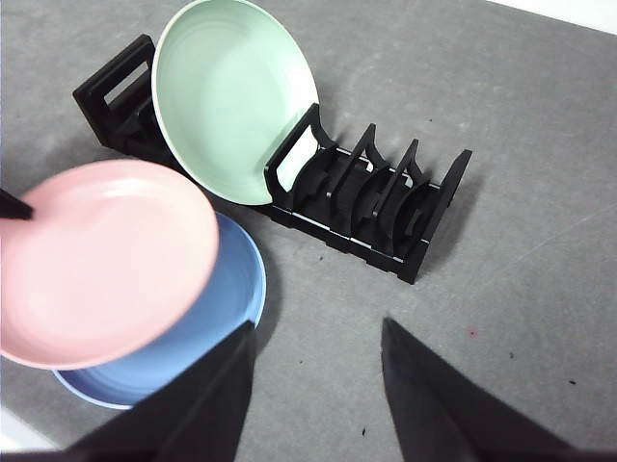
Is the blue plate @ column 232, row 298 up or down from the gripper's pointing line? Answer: For pointing at the blue plate @ column 232, row 298, the required vertical shift in the gripper's frame is down.
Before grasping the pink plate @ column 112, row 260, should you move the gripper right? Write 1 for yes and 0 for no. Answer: 0
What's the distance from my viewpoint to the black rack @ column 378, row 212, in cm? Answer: I'd say 38.2 cm.
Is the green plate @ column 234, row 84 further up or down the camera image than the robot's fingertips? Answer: In the camera image, the green plate @ column 234, row 84 appears further up.
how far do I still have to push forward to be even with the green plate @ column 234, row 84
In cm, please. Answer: About 37.2 cm, forward only.
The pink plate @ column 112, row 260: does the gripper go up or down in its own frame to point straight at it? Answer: For pointing at the pink plate @ column 112, row 260, the required vertical shift in the gripper's frame is down.
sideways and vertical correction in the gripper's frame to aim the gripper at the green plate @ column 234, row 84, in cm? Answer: The gripper should go 8.5 cm to the left and 5.0 cm up.
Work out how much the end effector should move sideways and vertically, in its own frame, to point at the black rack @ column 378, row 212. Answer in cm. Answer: Aligning the claw with the black rack @ column 378, row 212 in the gripper frame takes 5.4 cm to the right and 5.2 cm down.
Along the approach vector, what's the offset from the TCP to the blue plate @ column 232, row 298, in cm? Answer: Something like 25.9 cm.
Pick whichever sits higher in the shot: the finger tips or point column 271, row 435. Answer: The finger tips are higher in the shot.
